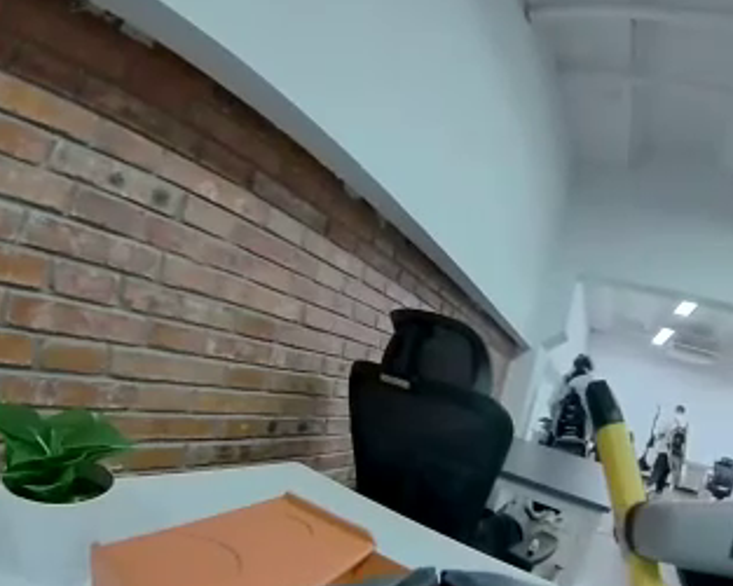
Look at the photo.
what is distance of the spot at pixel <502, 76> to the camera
1.404 m
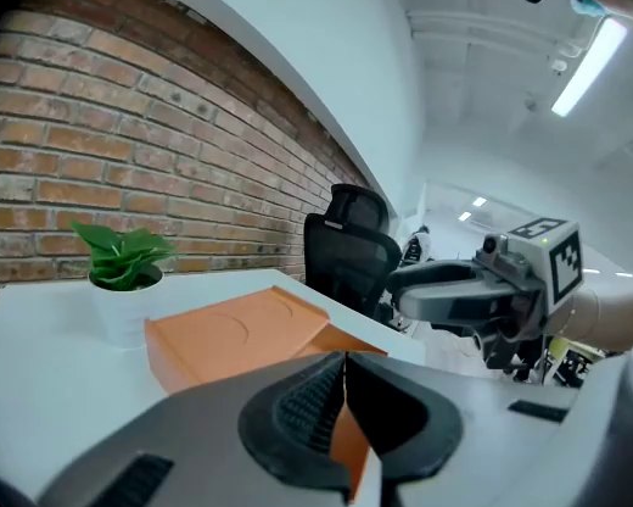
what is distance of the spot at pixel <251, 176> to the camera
0.669 m
